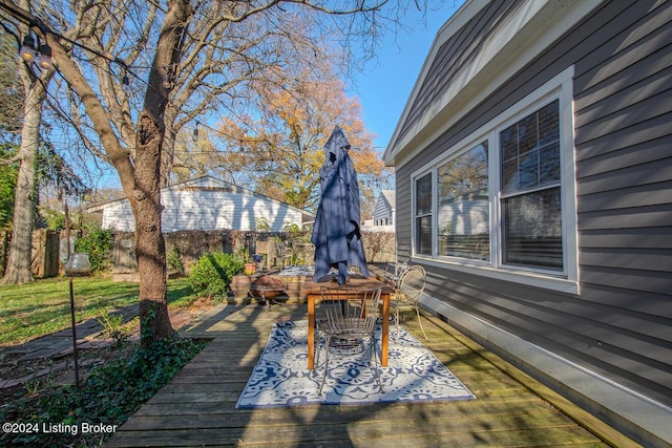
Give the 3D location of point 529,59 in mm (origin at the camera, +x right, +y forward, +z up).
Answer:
(1801, 2750, 1533)

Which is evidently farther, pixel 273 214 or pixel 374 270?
pixel 273 214

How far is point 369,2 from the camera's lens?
4438 mm

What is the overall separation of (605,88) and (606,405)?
2.14 metres

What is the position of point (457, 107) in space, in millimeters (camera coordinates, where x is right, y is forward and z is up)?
(1648, 4020, 1584)

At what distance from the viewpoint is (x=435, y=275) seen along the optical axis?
4727 millimetres

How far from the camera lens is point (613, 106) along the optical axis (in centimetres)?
197

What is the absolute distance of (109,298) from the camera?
21.4 ft

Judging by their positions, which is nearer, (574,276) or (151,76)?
(574,276)

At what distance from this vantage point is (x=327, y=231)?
2.93 m

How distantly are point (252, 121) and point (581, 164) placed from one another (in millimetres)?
8069

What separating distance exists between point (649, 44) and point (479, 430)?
8.51 ft

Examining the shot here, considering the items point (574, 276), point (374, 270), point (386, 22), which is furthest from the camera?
point (374, 270)

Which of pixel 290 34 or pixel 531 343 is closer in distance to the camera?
pixel 531 343

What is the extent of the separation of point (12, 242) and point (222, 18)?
30.3 ft

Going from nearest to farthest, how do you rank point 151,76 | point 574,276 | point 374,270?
point 574,276, point 151,76, point 374,270

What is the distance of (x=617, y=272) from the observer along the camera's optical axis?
6.33 feet

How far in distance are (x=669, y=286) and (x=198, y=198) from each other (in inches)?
570

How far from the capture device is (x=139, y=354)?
2.88 m

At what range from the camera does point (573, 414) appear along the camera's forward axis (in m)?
2.06

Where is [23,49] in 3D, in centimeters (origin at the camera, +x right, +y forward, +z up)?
(-308, 291, 172)

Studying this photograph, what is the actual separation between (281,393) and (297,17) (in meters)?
6.06

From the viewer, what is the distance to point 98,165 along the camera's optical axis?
16.6 ft
